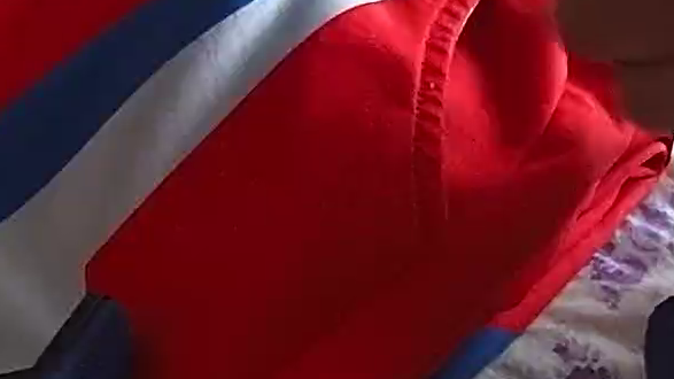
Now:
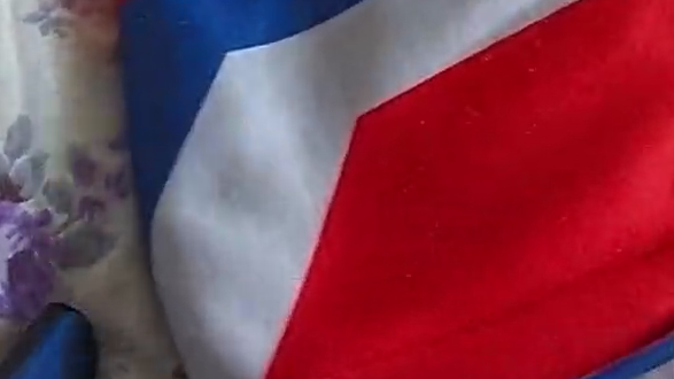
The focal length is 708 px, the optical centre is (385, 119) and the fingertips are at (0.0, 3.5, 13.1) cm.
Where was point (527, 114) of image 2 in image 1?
[239, 202]
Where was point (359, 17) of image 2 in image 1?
[67, 173]
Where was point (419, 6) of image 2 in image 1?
[104, 140]
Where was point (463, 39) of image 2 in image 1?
[156, 165]
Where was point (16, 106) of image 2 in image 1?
out of view
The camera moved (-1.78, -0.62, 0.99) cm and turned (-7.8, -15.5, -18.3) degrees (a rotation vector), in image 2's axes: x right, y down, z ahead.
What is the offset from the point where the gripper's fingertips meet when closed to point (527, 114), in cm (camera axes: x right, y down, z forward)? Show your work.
Same point in image 1: (239, 202)
Lens distortion: small
With the camera's turn undone = (239, 202) rotated by (7.8, 15.5, 18.3) degrees = (427, 87)
Disparity in x = 427 − 527 = -100 px
Pixels from centre = 427 − 385 = 42 px
Depth = (focal length × move right − pixels from centre × move ahead) / disparity = (708 × (-1.78) − 42 × 0.99) / (-100) = (-1260.24 − 41.58) / (-100) = -1301.82 / (-100) = 13.0 cm
Right of the camera = (x − centre x) × depth / focal length = (527 − 385) × 13.0 / 708 = 2.6 cm
Down from the camera = (y − centre y) × depth / focal length = (114 − 119) × 13.0 / 708 = -0.1 cm
From the fingertips = (right, down, depth) − fingertips = (2.6, -0.1, 13.0) − (0.0, 3.5, 13.1) = (2.6, -3.6, -0.1) cm
If I closed now, would that point be between the fingertips? no
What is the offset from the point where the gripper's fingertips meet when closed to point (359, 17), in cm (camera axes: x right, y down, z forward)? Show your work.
Same point in image 1: (67, 173)
Lens distortion: too large to triangulate
Estimated depth ≈ 12.9 cm
Right of the camera = (x − centre x) × depth / focal length = (359 − 385) × 12.9 / 708 = -0.5 cm
Down from the camera = (y − centre y) × depth / focal length = (17 − 119) × 12.9 / 708 = -1.9 cm
From the fingertips = (right, down, depth) − fingertips = (-0.5, -1.9, 12.9) − (0.0, 3.5, 13.1) = (-0.5, -5.4, -0.2) cm
If I closed now, would that point be between the fingertips? no
